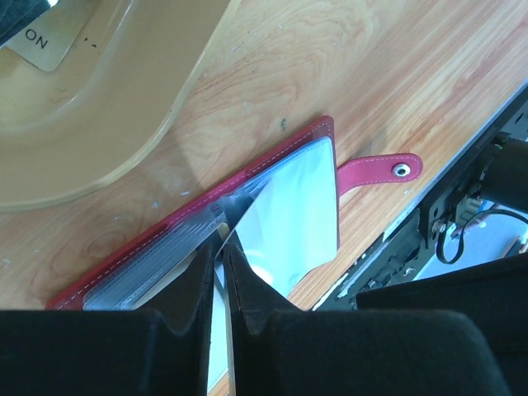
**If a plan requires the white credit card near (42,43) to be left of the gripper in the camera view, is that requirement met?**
yes

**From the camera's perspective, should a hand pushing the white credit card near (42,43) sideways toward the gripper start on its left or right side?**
left

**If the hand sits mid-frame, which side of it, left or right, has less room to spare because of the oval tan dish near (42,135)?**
left

